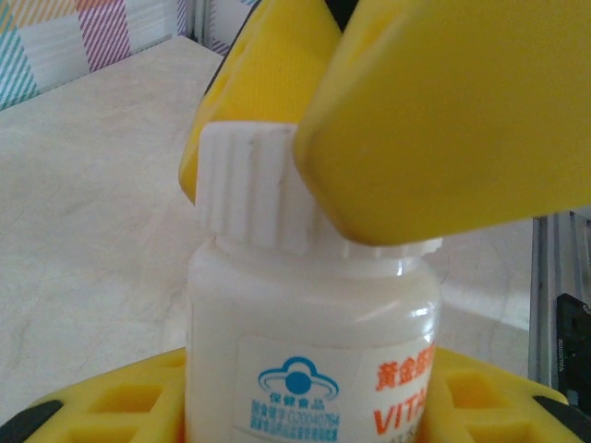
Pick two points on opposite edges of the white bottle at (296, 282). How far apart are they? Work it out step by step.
Actual size ≈ 4.1 cm
Endpoints: (187, 282), (437, 284)
Size in the image = √((437 − 187)² + (284 − 282)²) = 250 px
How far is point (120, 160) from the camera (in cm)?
45.1
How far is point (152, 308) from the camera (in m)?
0.344
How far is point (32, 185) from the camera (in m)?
0.398
